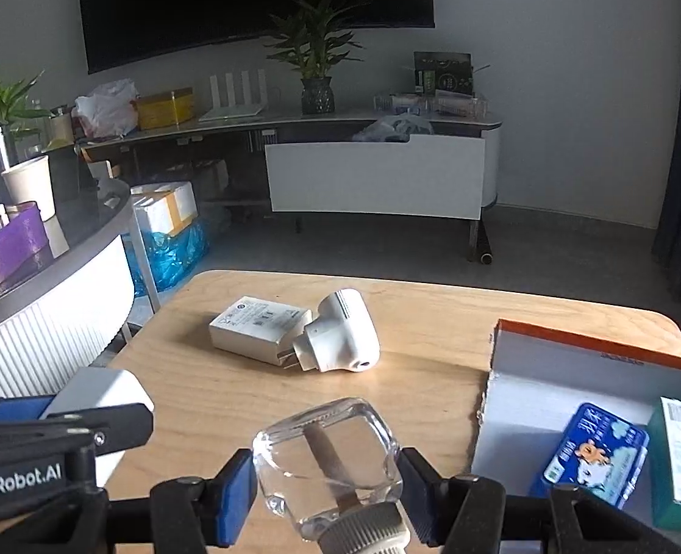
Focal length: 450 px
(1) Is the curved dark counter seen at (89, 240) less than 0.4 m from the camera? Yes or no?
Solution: No.
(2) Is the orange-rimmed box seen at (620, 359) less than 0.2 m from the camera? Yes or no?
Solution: No.
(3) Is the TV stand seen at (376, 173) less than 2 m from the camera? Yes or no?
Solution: Yes.
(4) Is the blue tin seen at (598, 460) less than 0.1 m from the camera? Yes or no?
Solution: No.
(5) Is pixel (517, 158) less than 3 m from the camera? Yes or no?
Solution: Yes.
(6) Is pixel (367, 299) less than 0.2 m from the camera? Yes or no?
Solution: No.
